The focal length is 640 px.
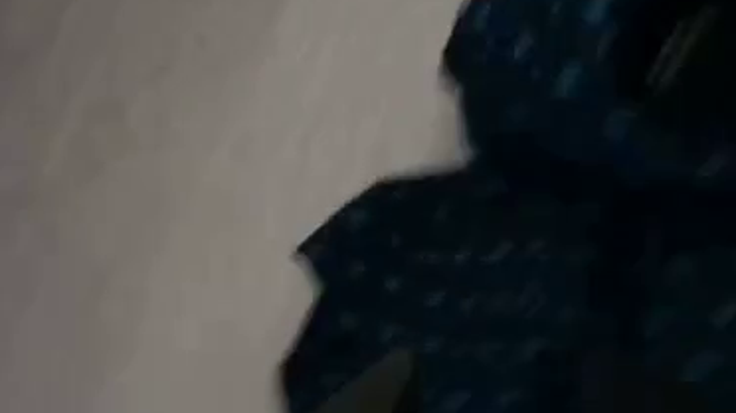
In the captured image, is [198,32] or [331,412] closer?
[331,412]

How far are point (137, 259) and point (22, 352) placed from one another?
5.4 centimetres

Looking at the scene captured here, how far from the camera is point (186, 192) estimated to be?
0.854ft

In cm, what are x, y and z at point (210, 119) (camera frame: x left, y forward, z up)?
(6.1, 27.0, 3.4)

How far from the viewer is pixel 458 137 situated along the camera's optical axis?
0.24 metres

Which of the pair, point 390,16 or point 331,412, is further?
point 390,16

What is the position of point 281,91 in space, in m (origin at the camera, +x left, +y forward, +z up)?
(0.033, 0.267, 0.045)

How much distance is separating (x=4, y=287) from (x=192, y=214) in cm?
7.8

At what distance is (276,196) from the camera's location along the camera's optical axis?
251mm

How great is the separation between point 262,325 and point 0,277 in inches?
4.27

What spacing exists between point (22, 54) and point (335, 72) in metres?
0.14

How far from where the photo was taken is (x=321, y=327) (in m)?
0.22

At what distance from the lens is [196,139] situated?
10.54 inches

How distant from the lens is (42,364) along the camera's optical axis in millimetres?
249

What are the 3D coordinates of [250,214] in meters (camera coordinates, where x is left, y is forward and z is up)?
(0.043, 0.251, -0.004)

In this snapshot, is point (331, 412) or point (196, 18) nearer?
point (331, 412)

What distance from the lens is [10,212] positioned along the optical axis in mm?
276

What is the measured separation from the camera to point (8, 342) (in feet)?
0.84

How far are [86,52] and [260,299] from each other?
0.454 feet

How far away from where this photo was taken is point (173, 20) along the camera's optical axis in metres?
0.29

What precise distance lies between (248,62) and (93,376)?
0.441 feet
